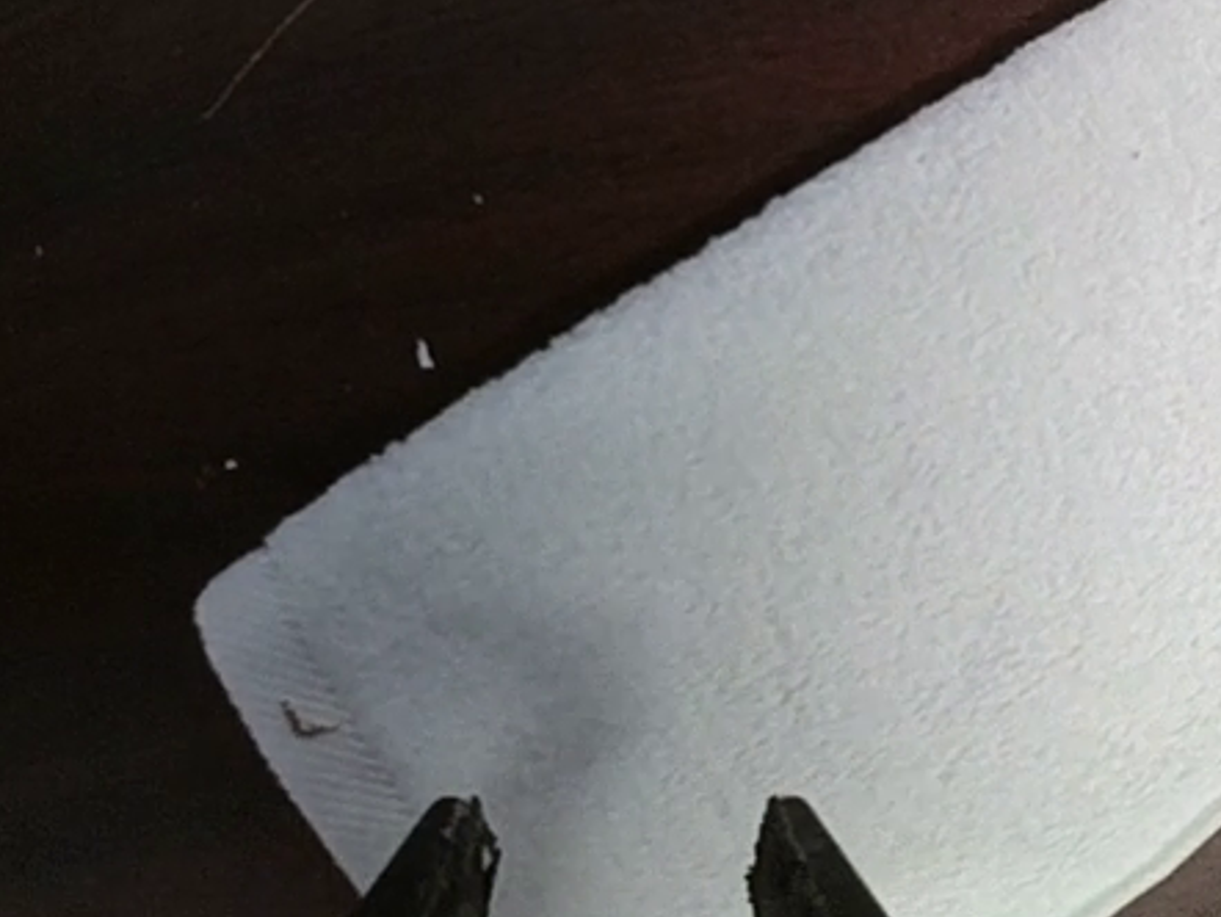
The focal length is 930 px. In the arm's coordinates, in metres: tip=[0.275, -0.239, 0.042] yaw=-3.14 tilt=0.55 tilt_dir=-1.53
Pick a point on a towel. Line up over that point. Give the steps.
Towel: pixel (1006, 495)
Going straight down, the gripper lands at: (623, 764)
Error right in the image ≈ 0.055 m
Error up in the image ≈ 0.038 m
Image right, in the arm's axes = (cos(yaw), sin(yaw)) = (cos(-3.14), sin(-3.14)) = (-1.000, -0.002)
Image up, in the arm's axes = (-sin(yaw), cos(yaw)) = (0.002, -1.000)
Move = error right × image right + error up × image up = 0.055 × (-1.000, -0.002) + 0.038 × (0.002, -1.000) = (-0.055, -0.038) m
Goal = tip + move = (0.275, -0.239) + (-0.055, -0.038) = (0.220, -0.277) m
Distance to move = √((-0.055)² + (-0.038)²) = 0.067 m
Lined up before the move (within 0.02 m)? 0.067 ≥ 0.02, so no
